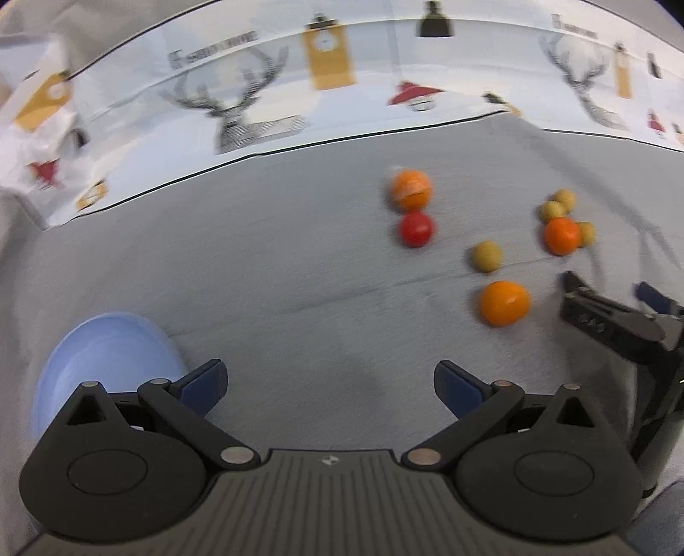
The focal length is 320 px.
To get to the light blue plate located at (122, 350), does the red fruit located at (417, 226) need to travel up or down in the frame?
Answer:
down
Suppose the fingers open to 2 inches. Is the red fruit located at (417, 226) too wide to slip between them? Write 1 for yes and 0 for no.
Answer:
0
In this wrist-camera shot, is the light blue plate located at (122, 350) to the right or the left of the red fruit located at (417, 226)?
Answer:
left
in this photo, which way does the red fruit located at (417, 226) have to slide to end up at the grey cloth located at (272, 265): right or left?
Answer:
left
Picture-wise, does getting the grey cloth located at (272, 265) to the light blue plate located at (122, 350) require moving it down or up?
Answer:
down
